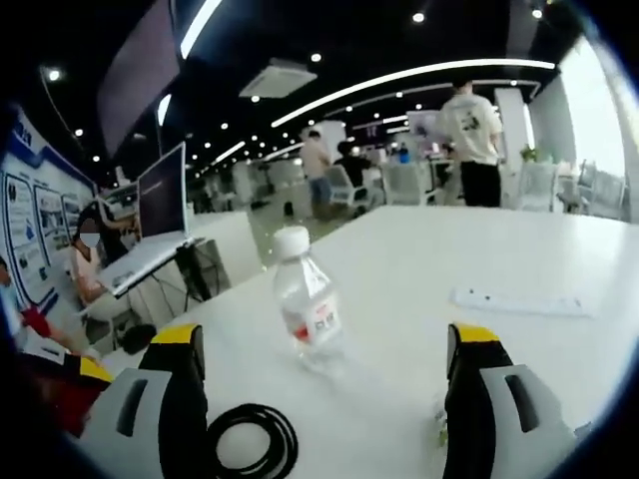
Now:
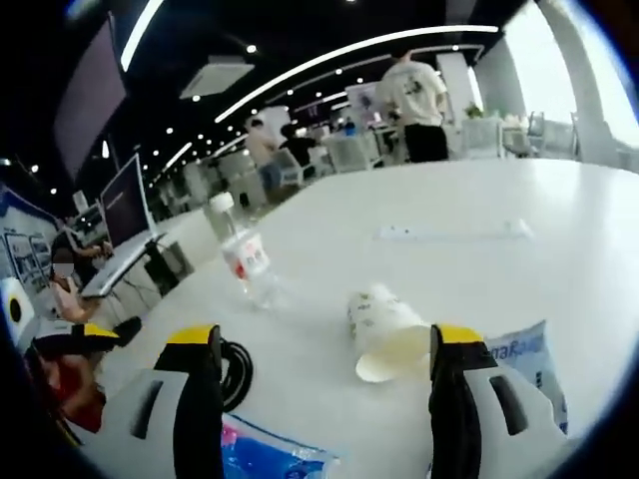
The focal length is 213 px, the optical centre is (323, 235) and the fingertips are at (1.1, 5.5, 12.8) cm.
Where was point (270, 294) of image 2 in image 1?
[328, 359]
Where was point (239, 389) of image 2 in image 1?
[278, 472]
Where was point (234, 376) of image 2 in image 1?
[272, 457]
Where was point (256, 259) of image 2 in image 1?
[326, 324]
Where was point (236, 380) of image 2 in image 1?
[274, 460]
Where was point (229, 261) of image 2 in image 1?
[288, 317]
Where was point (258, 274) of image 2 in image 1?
[324, 341]
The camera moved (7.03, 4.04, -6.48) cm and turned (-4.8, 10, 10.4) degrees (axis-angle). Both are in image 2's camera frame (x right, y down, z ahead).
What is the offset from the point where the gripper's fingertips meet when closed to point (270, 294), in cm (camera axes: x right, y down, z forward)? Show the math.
Same point in image 1: (328, 359)
Lens distortion: too large to triangulate
Depth ~ 30.3 cm
Right of the camera ~ -8.0 cm
Down from the camera ~ 8.9 cm
Offset = (right, down, depth) - fingertips = (-8.0, 8.9, 30.3) - (1.1, 5.5, 12.8) = (-9.1, 3.4, 17.5) cm
If I closed now, would that point be between the fingertips? no
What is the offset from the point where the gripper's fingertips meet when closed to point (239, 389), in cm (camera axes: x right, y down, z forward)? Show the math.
Same point in image 1: (278, 472)
Lens distortion: too large to triangulate
Depth ~ 16.7 cm
Right of the camera ~ -8.9 cm
Down from the camera ~ 16.3 cm
Offset = (right, down, depth) - fingertips = (-8.9, 16.3, 16.7) - (1.1, 5.5, 12.8) = (-10.0, 10.8, 3.9) cm
If I closed now, would that point be between the fingertips? no
